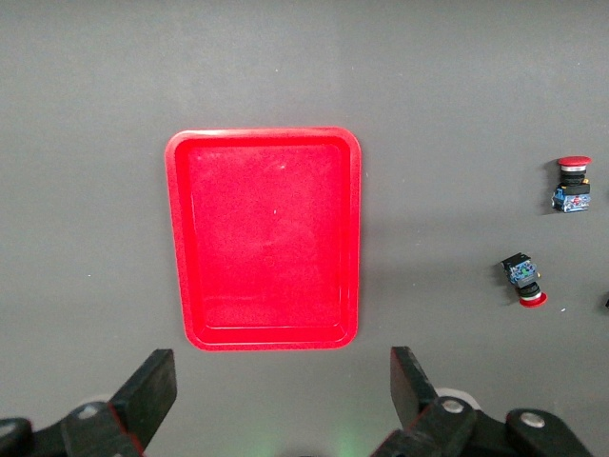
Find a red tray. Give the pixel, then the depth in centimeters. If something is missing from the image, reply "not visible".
<264, 238>, 55.6 cm
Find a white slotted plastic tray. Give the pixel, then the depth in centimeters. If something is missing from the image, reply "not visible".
not visible
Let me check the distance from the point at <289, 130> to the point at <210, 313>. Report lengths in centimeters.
31.0
